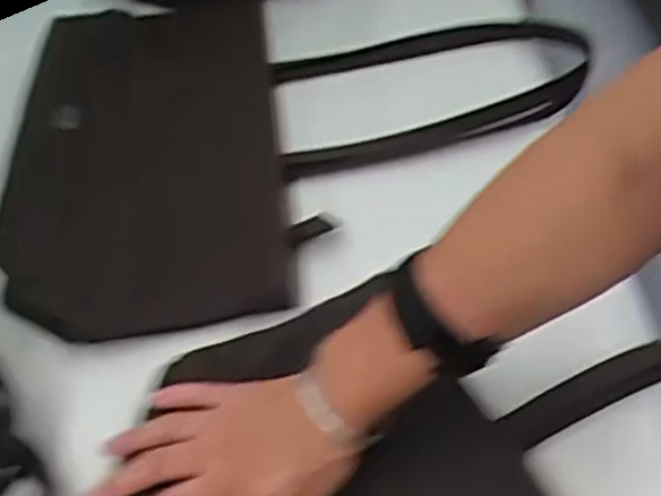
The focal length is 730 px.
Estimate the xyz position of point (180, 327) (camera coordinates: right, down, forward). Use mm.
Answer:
(-102, 54, 498)

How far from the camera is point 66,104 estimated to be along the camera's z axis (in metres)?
0.61

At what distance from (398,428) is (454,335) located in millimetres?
86

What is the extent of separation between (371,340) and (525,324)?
0.07 metres

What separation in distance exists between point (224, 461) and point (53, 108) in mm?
348

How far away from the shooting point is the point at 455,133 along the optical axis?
23.74 inches

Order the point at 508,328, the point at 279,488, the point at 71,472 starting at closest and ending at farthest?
the point at 508,328 → the point at 279,488 → the point at 71,472

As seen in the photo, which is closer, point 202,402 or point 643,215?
point 643,215

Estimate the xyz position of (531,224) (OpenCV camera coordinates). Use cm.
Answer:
(8.4, -1.0, 30.5)

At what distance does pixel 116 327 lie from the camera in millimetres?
500

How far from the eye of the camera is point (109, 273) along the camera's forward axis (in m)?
0.49

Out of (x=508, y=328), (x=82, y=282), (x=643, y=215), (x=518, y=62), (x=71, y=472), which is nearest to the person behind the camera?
(x=643, y=215)

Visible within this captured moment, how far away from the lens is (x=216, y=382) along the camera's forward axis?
1.489 ft

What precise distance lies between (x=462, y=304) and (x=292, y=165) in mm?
302

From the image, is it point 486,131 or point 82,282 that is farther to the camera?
point 486,131

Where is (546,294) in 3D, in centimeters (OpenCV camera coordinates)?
(9.6, 2.1, 32.7)

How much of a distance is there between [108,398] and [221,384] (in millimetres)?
79

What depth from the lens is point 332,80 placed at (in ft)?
2.31

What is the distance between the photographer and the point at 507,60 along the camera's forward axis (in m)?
0.70

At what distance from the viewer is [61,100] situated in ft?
2.00

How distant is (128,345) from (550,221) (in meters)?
0.31

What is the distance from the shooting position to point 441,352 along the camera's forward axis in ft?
1.18

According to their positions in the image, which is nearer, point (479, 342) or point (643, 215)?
point (643, 215)
